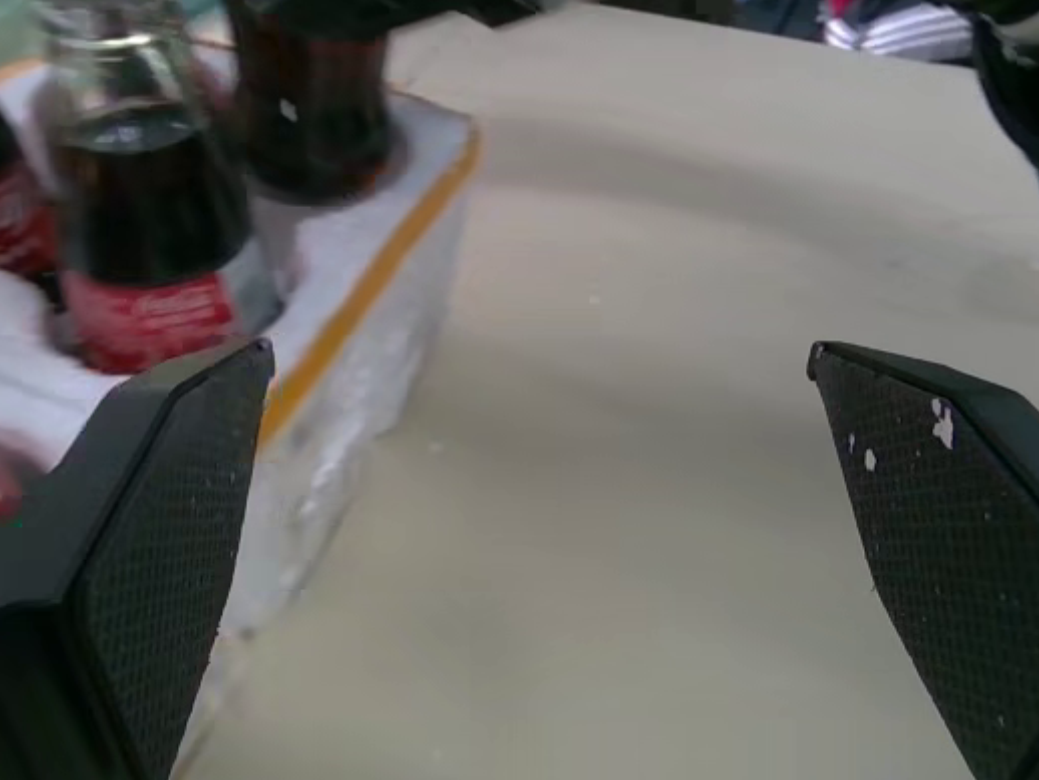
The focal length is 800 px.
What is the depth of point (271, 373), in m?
0.102
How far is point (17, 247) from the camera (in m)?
0.222
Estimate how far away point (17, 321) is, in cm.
20.2
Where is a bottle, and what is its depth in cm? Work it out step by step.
Pixel: (165, 277)
Endpoints: (57, 167), (214, 118)
Apparent size = sqrt((214 - 57)**2 + (167 - 118)**2) = 164 px
Real size ~ 3.6 cm
Depth = focal length * real size / apparent size = 800 * 3.6 / 164 = 17.6 cm
